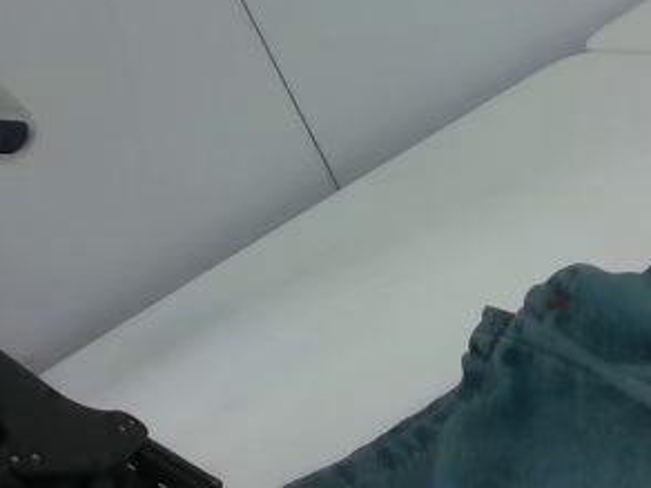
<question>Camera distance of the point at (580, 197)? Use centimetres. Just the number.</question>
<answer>71.6</answer>
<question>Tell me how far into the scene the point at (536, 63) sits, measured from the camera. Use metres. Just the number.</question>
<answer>0.982</answer>
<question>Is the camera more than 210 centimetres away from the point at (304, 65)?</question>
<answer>Nope.</answer>
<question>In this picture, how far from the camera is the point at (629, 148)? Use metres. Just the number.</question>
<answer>0.745</answer>
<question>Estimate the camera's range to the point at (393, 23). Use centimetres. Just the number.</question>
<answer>93.8</answer>
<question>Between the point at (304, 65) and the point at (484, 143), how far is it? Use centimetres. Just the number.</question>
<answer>14.2</answer>
